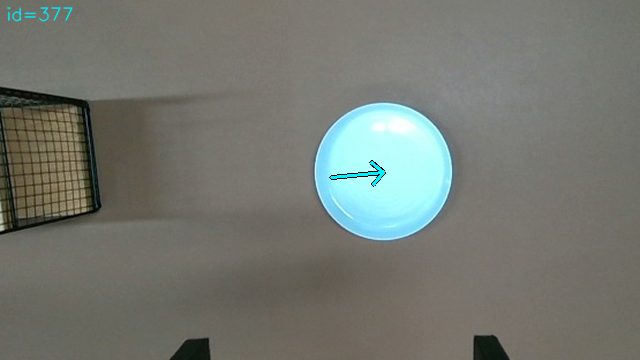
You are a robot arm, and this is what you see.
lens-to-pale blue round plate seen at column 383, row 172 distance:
61 centimeters
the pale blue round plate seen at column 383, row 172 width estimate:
18 centimeters
